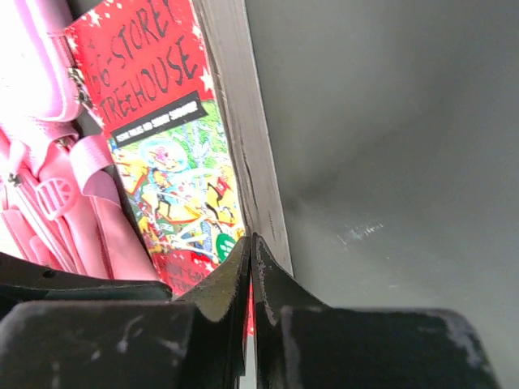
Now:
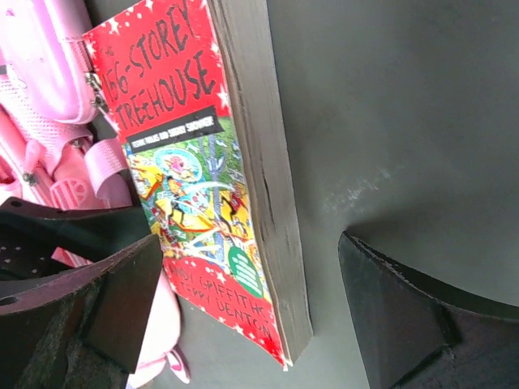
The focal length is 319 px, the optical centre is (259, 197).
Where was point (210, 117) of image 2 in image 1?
[193, 103]
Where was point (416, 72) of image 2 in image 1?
[386, 50]
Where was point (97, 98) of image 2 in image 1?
[81, 94]
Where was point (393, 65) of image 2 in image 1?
[365, 44]
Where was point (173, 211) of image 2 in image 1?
[160, 203]
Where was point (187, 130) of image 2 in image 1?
[171, 119]
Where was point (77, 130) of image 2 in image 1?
[62, 129]
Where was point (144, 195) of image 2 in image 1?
[131, 190]
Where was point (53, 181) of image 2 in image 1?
[38, 181]
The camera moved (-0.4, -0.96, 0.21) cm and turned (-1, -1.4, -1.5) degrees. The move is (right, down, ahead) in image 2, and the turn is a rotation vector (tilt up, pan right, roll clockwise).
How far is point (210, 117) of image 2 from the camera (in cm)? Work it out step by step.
Same point in image 1: (193, 103)
Lens distortion: small
With the camera's turn undone = (193, 103) rotated by (1, 1.4, 1.5) degrees = (203, 96)
Shift in y = 96 - 117 = -21 px
Pixels from centre = 96 - 197 = -101 px
Depth = (focal length × move down - pixels from centre × move ahead) / shift = (319 × (-0.96) - (-101) × 0.21) / (-21) = (-306.24 - (-21.21)) / (-21) = -285.03 / (-21) = 13.6 cm
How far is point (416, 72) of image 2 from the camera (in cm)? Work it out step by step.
Same point in image 1: (386, 50)
Lens distortion: small
With the camera's turn undone = (386, 50) rotated by (1, 1.4, 1.5) degrees = (400, 45)
Shift in y = 45 - 72 = -27 px
Pixels from centre = 45 - 197 = -152 px
Depth = (focal length × move down - pixels from centre × move ahead) / shift = (319 × (-0.96) - (-152) × 0.21) / (-27) = (-306.24 - (-31.92)) / (-27) = -274.32 / (-27) = 10.2 cm
